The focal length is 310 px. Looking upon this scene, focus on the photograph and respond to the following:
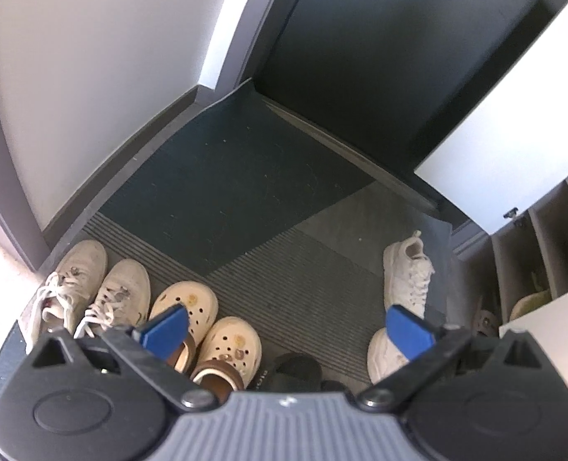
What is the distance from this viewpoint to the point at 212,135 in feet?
2.83

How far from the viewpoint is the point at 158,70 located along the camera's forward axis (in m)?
0.61

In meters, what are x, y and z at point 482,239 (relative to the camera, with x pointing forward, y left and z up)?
(0.937, -0.716, -0.028)

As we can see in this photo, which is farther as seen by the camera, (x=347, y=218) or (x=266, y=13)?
(x=347, y=218)

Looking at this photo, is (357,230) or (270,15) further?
(357,230)

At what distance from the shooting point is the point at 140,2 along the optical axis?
1.264 feet

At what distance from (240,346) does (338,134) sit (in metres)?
0.85

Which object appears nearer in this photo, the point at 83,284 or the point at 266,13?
the point at 83,284

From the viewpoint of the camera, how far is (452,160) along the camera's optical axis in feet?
2.66

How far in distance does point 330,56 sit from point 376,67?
0.15m

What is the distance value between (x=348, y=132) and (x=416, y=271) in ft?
1.90

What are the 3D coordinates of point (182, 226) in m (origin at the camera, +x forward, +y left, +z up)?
(0.675, 0.233, 0.010)

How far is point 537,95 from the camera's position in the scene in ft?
1.80

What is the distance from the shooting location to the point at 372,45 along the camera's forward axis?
2.652 ft

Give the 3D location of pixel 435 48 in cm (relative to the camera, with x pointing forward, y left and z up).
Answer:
(73.8, -46.3, 56.9)

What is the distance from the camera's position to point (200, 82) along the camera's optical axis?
2.844ft

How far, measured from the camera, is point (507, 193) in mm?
781

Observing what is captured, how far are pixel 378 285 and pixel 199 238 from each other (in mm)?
485

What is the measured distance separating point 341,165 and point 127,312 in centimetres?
81.6

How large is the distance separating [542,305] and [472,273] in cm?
42.3

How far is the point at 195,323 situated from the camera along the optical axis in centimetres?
50.6
